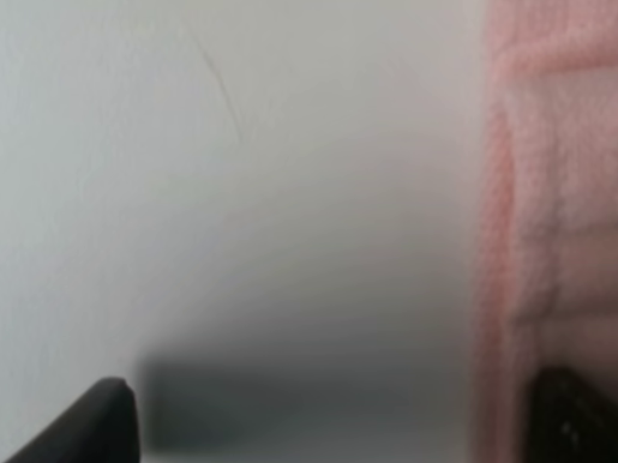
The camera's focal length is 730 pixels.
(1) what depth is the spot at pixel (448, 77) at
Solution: 4 inches.
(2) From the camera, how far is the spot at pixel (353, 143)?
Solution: 5 inches.
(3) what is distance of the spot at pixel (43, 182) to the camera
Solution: 5 inches.
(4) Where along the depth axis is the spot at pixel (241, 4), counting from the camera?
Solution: 4 inches.
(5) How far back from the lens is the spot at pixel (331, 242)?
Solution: 5 inches.
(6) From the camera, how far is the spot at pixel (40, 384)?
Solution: 5 inches.
